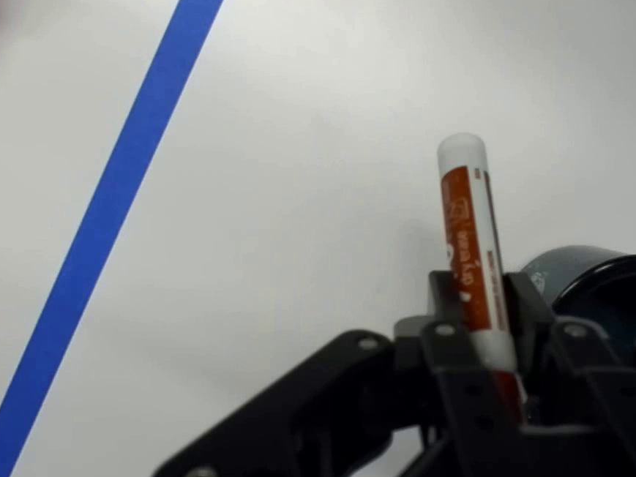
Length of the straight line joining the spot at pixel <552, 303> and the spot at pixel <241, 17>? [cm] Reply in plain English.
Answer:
The vector from the spot at pixel <552, 303> to the spot at pixel <241, 17> has a length of 24.2 cm.
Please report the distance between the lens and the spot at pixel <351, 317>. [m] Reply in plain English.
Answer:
The spot at pixel <351, 317> appears at a camera distance of 0.343 m.
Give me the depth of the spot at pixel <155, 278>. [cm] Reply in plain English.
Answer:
The camera is separated from the spot at pixel <155, 278> by 35.4 cm.
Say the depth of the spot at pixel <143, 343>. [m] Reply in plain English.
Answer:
The estimated depth of the spot at pixel <143, 343> from the camera is 0.359 m.
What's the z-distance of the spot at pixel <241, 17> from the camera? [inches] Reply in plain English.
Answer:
The distance between the lens and the spot at pixel <241, 17> is 13.1 in.
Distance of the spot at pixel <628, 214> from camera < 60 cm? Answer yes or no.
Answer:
Yes.
